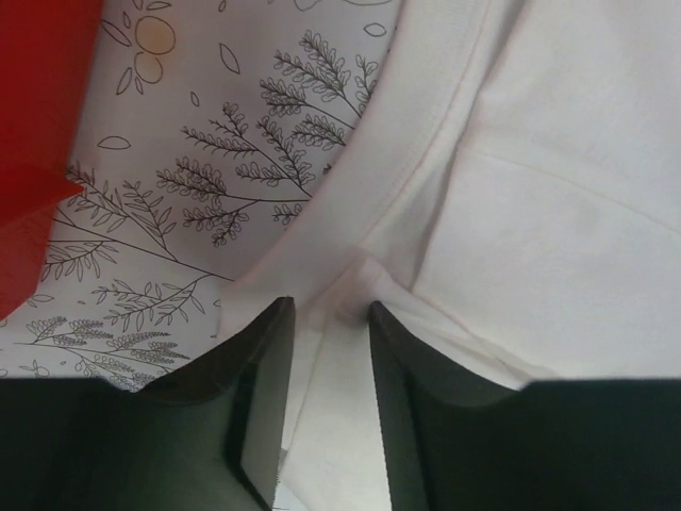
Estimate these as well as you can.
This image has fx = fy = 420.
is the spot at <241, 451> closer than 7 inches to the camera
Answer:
yep
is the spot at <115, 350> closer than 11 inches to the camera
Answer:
yep
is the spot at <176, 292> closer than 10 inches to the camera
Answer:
yep
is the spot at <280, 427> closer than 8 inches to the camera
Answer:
yep
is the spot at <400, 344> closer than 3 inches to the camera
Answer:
nope
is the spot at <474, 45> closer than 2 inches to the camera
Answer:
nope
